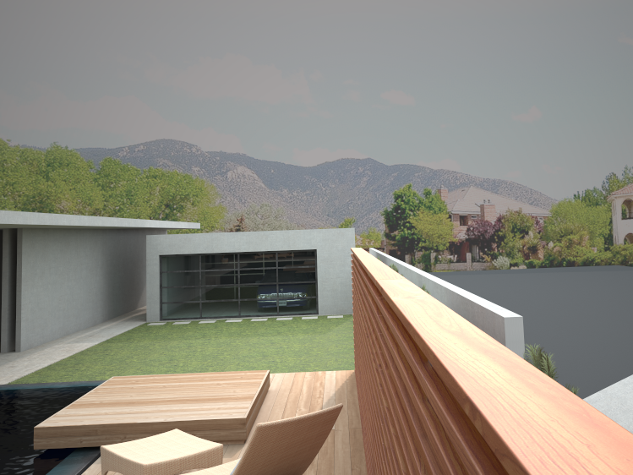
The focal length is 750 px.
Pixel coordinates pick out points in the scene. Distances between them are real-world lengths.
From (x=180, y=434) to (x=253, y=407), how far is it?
1343mm

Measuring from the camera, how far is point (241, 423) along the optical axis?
7452mm

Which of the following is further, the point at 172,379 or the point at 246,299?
the point at 246,299

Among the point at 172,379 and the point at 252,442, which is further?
the point at 172,379

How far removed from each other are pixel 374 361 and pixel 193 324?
19.7m

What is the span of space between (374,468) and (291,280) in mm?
20218

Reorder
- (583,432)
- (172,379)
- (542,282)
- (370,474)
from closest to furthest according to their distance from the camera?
(583,432) → (370,474) → (172,379) → (542,282)

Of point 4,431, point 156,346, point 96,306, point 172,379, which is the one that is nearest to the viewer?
point 4,431

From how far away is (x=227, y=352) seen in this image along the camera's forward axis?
17420mm

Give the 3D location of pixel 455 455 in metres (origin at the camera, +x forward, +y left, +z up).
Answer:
(1.40, -0.25, -0.39)

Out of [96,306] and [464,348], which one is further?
[96,306]

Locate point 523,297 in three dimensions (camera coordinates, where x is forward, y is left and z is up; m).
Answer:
(33.12, -9.17, -2.64)

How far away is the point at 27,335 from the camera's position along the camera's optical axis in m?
19.4

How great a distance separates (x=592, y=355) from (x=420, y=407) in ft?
57.8

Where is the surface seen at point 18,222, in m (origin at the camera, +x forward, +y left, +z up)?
(15.08, 5.83, 0.31)

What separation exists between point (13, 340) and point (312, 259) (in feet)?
30.6

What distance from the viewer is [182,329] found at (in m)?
22.6

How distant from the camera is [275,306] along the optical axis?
24.9 metres

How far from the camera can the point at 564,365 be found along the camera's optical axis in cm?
1690

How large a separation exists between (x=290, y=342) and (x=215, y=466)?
12826 millimetres

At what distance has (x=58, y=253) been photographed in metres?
21.4

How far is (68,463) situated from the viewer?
7.16 metres

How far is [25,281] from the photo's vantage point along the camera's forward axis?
19.2 meters
